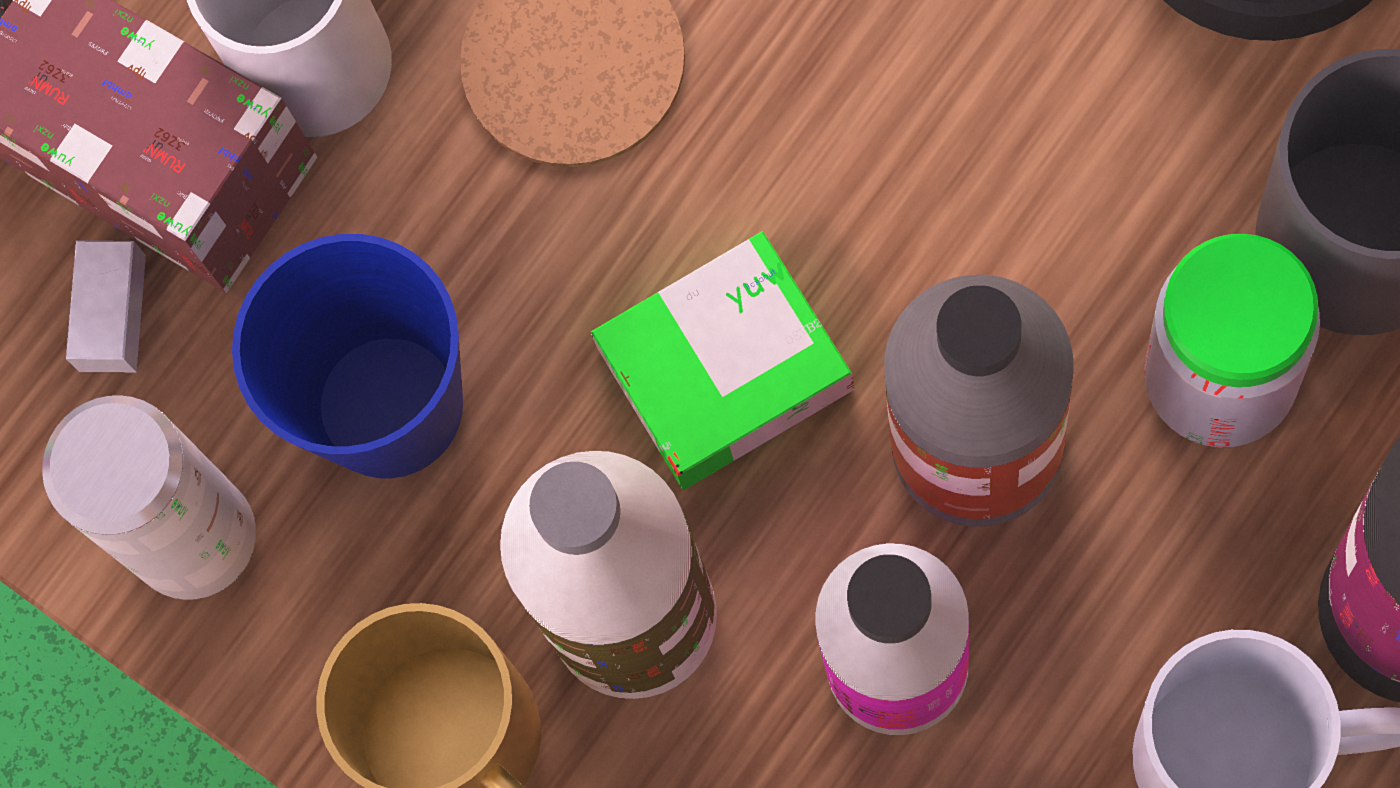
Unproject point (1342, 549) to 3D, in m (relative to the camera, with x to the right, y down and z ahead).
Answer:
(0.239, 0.058, 1.182)

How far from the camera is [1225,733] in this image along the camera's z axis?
1246 millimetres

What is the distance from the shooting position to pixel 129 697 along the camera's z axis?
7.036 ft

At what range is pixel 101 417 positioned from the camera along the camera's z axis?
118.0 cm

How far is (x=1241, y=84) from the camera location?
4.322 ft

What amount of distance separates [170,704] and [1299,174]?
1.667 feet

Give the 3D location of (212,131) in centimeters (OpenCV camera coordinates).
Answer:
(-19.5, -10.5, 126.9)

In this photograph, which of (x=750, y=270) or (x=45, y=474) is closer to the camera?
(x=45, y=474)

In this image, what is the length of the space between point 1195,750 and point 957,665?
0.124 metres

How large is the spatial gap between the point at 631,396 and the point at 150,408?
20.1 centimetres

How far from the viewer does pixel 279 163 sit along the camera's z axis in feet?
4.286

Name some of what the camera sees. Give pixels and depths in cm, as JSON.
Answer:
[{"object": "box", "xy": [723, 360], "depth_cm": 127.7}]

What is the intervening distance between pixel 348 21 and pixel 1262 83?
1.236 feet

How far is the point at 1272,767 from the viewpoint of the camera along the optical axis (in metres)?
1.241

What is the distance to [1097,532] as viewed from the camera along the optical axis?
127.4 cm

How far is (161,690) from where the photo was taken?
128.9 cm

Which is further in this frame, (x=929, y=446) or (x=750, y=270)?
(x=750, y=270)

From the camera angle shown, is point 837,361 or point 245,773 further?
point 245,773
